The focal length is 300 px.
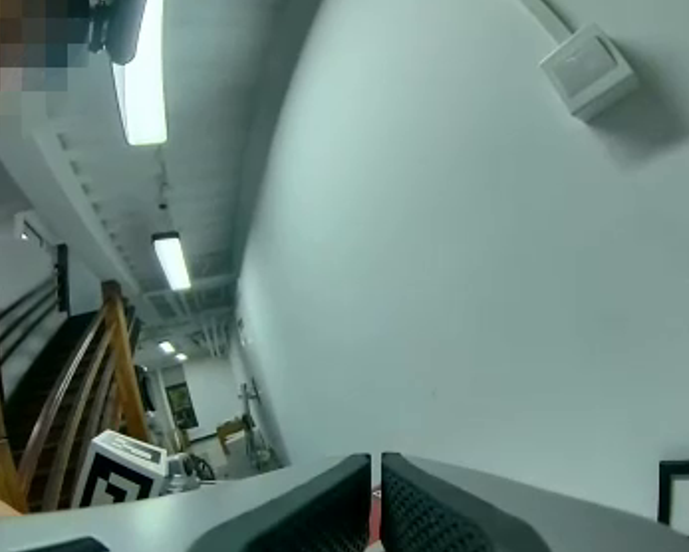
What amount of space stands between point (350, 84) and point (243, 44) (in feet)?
3.126

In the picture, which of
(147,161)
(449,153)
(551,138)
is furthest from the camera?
(147,161)

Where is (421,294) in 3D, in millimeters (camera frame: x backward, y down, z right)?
(-622, 39, 164)

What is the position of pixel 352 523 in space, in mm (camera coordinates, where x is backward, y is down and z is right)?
(-82, 83, 1)

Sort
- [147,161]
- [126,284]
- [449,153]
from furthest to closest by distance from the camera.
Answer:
1. [126,284]
2. [147,161]
3. [449,153]

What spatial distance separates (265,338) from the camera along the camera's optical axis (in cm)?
230.3

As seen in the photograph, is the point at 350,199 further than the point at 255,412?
No

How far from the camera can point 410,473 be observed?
3.23 inches

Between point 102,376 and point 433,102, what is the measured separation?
255.9cm

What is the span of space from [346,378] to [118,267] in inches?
98.45

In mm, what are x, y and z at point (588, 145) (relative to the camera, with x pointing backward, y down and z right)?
(-294, -170, 297)

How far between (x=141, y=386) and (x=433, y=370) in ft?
12.934

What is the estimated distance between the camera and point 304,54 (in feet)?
3.179

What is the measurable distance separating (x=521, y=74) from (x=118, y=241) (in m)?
3.028

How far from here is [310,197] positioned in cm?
108.1

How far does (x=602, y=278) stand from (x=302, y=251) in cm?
105.8

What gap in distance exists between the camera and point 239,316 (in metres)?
3.439

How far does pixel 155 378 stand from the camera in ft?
12.278

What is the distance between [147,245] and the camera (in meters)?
2.621

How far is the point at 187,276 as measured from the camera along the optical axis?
8.993 ft

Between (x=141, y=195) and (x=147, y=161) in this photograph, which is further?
(x=141, y=195)

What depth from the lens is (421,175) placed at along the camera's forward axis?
0.571 m

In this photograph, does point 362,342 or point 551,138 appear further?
point 362,342
